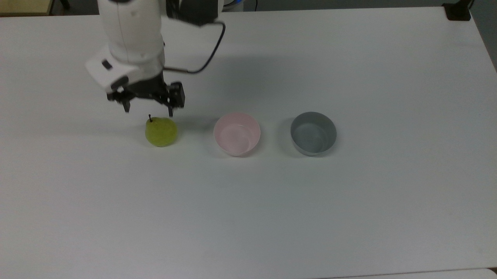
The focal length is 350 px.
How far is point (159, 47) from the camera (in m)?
0.565
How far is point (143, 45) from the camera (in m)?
0.527
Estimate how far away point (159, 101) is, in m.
0.702
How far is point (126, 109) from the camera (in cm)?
74.7
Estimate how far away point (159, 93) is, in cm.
68.6
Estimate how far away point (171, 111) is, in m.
0.747
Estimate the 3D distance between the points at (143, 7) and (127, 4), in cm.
2.2
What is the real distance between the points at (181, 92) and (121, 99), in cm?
12.5
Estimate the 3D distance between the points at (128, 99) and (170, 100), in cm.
8.4
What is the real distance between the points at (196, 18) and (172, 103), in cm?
22.0
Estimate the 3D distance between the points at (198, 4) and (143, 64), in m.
0.132
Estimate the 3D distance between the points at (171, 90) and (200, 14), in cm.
18.8
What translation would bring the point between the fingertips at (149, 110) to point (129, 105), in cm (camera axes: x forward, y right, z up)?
-1.2, -4.1, 1.1
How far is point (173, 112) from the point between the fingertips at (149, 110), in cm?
5.6
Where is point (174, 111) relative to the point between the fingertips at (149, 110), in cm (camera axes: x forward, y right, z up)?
-1.5, 5.7, -0.3
